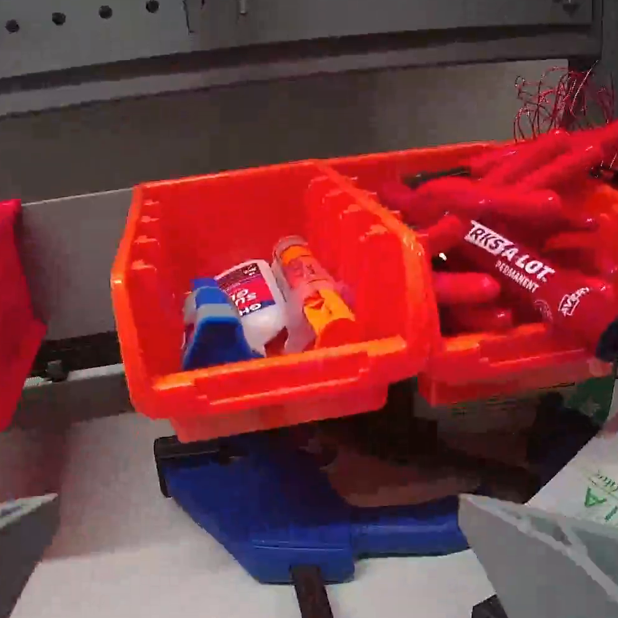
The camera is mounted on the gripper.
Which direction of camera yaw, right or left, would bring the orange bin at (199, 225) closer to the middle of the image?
left
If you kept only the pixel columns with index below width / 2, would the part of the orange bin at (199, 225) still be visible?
yes
